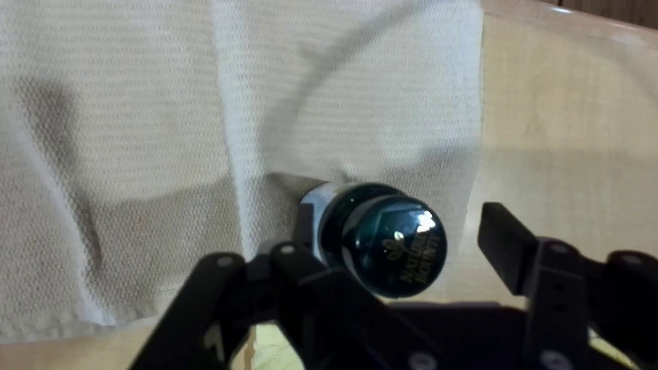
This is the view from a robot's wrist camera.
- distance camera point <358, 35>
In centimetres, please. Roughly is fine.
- The depth is 24 centimetres.
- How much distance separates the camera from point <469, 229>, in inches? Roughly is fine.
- The camera is 11 inches from point <469, 229>.
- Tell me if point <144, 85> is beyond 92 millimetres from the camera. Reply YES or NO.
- YES.
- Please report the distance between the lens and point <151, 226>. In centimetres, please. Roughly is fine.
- About 22 centimetres from the camera.
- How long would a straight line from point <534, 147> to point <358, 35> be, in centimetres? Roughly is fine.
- Just about 16 centimetres.
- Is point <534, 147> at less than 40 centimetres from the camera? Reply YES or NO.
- YES.
